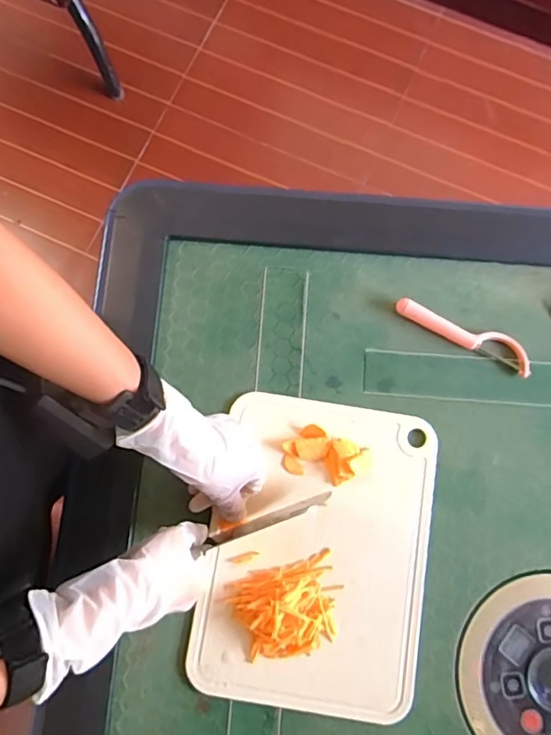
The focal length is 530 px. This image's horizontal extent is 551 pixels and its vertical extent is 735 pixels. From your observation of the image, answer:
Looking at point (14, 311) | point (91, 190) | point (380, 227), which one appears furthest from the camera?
point (91, 190)

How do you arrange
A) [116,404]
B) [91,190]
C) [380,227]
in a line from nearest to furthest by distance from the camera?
[116,404] < [380,227] < [91,190]

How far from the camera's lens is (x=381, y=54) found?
5.064 feet

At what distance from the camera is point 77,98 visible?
149.8 cm

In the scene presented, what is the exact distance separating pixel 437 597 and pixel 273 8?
164.7 cm

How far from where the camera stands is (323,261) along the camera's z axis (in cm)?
59.8

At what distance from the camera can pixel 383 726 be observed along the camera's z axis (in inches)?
19.56

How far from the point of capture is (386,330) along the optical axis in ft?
1.914

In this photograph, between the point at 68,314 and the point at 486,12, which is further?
the point at 486,12

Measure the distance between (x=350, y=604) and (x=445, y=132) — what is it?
133.8 centimetres

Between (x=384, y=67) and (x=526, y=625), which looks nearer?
(x=526, y=625)

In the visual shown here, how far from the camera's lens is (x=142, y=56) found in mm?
1522

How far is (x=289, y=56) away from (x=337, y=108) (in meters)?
0.222

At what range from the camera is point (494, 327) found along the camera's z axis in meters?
0.582

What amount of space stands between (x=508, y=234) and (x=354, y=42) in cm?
124.1

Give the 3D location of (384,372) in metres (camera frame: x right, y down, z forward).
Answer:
(0.118, 0.005, 0.575)

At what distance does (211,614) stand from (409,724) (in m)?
0.212

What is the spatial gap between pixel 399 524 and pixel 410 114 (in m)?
1.287

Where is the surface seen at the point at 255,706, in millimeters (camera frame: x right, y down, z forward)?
(-19, 318, 499)

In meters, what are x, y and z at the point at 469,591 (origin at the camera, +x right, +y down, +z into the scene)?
(0.192, 0.223, 0.528)

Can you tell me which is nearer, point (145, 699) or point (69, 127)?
point (145, 699)

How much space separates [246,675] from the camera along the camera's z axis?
1.651ft

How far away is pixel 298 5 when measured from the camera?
5.096 ft
